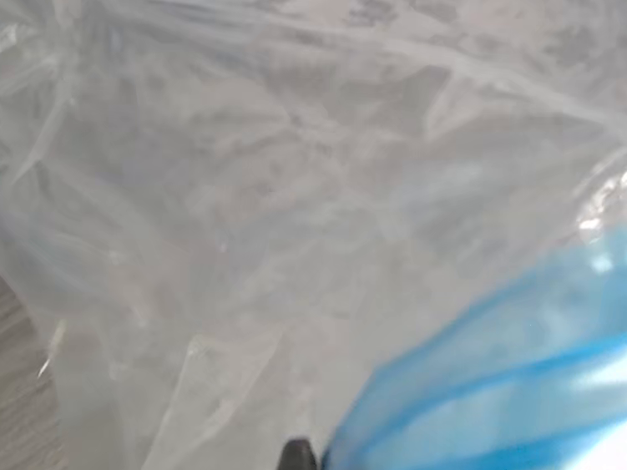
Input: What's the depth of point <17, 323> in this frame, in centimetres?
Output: ~25.1 centimetres.
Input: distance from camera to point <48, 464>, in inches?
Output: ~9.8 inches.
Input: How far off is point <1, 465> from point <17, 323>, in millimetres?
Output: ~54 millimetres.
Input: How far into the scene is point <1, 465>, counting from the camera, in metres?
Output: ~0.246 metres.
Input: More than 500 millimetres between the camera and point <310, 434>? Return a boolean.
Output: False
